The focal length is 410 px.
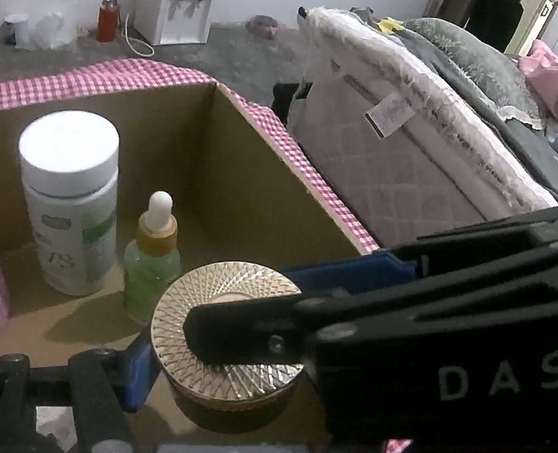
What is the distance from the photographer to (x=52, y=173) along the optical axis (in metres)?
0.17

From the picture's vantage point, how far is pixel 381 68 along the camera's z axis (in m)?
0.55

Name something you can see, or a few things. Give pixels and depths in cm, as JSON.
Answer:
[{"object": "cardboard box", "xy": [273, 161], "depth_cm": 22.1}, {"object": "green dropper bottle", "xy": [151, 267], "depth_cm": 20.6}]

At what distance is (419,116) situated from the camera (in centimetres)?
53.1

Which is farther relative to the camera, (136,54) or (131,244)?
(136,54)

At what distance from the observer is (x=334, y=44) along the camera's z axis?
602mm

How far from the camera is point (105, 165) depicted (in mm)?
179

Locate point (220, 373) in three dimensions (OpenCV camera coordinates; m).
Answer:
(-0.017, 0.044, 0.115)

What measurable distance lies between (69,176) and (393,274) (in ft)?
0.48

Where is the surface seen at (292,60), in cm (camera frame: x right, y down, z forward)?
(7.5, -75.4, 174.4)

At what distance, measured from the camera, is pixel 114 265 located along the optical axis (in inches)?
10.18

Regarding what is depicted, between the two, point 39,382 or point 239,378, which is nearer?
point 39,382

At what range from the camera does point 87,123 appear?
0.19 m

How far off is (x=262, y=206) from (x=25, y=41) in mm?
1527

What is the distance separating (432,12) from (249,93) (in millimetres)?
1930

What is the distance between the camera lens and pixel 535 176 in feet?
1.62

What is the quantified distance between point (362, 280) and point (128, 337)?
0.15m

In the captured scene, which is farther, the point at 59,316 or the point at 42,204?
the point at 59,316
